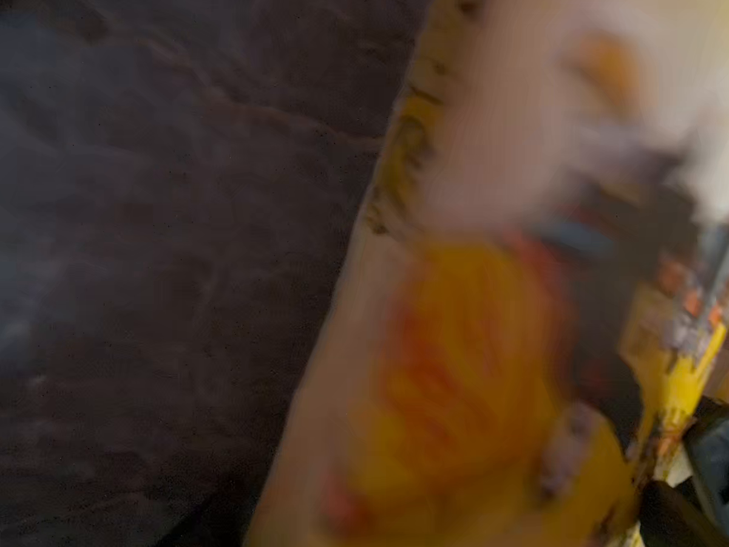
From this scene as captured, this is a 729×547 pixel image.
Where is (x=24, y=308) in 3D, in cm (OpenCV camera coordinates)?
(-4.8, 0.5, 6.9)

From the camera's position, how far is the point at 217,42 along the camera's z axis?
6.7 cm

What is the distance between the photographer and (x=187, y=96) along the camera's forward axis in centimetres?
6.8

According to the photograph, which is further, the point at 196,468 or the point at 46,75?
the point at 196,468

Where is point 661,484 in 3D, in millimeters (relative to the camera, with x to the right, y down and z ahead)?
(65, 43, 79)

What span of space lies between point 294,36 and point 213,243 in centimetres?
3.5

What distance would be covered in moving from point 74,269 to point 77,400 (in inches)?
0.83

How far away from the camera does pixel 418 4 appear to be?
0.249 ft

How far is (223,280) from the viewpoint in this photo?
0.080 m

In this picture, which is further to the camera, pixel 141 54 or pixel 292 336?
pixel 292 336

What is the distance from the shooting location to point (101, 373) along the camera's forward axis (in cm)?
7.7

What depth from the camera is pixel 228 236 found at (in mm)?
77

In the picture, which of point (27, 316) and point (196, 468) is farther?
point (196, 468)

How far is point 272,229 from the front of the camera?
0.262 feet

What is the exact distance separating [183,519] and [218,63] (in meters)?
0.083

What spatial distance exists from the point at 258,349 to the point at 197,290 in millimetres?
16

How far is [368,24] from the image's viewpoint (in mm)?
74

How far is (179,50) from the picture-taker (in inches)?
2.56

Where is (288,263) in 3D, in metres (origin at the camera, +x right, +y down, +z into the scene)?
(-0.014, -0.002, 0.083)
